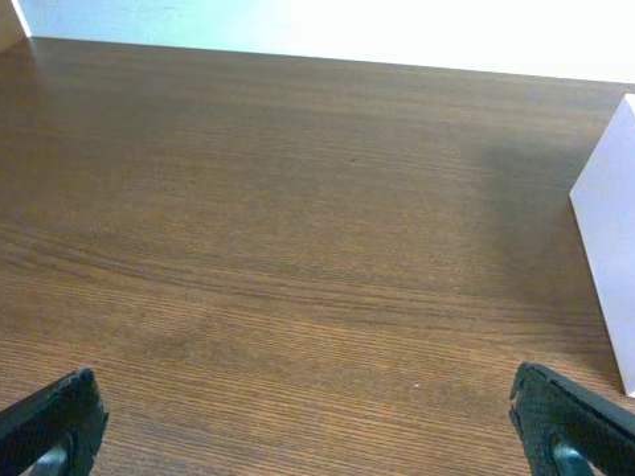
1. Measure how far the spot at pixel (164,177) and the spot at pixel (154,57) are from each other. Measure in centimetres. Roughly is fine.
29
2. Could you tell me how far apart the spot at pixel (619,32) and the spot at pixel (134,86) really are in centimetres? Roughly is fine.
59
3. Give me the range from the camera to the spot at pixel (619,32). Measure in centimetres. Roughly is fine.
51
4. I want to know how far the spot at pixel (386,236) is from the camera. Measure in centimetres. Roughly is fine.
33
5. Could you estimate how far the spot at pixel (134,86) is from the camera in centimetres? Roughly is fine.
52
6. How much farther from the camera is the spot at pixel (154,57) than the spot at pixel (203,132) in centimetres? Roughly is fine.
14
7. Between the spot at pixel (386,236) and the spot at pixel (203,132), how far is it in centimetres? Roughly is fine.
23
